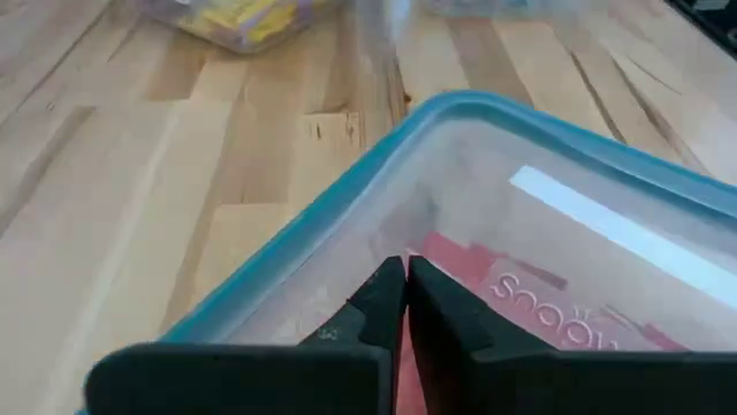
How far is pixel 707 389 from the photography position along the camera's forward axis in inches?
1.36

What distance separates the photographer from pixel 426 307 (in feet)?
0.270

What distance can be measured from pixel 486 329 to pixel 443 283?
22 millimetres

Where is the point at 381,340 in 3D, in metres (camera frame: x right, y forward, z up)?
(0.002, 0.061, -0.021)

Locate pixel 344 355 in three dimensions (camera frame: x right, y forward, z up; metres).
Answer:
(-0.003, 0.036, -0.014)

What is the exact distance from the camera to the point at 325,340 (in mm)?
61

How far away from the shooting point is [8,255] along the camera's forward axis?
18.7 cm

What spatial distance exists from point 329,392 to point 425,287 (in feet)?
0.164

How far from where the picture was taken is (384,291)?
8.0 cm

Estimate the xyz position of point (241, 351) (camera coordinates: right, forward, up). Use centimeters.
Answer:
(-1.3, 3.7, -1.4)

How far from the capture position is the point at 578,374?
35 mm

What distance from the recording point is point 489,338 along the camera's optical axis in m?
0.061

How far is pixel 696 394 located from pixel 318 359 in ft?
0.117

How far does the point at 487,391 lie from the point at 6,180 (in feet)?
0.937

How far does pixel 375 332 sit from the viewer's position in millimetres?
63

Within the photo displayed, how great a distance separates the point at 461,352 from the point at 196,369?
0.040 metres

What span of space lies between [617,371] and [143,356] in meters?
0.046

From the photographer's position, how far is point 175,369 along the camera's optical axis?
37 mm
